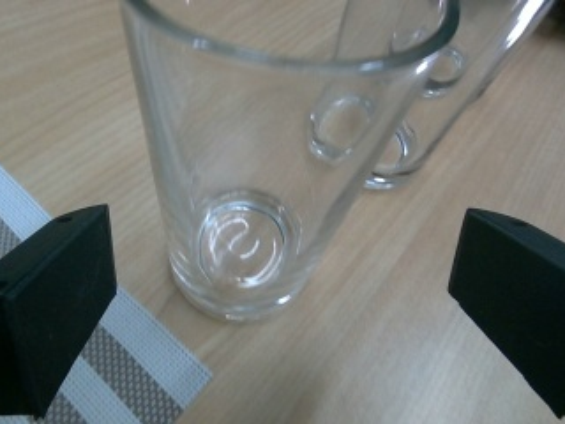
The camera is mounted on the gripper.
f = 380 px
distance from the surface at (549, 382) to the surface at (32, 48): 26.7 cm
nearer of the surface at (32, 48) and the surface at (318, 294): the surface at (318, 294)
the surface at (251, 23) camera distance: 26.7 cm
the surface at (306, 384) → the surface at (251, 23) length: 23.5 cm
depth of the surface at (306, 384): 13.6 cm
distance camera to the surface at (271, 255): 11.1 cm
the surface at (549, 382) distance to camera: 7.4 cm
